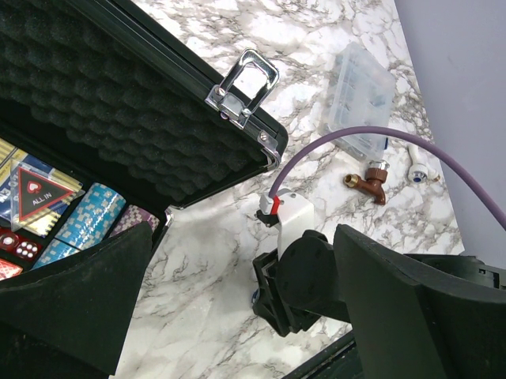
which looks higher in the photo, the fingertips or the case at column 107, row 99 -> The case at column 107, row 99
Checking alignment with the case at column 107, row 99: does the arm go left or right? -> Left
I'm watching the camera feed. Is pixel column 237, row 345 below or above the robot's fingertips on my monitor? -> Below
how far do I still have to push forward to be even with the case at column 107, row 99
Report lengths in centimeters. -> 12.3 centimetres
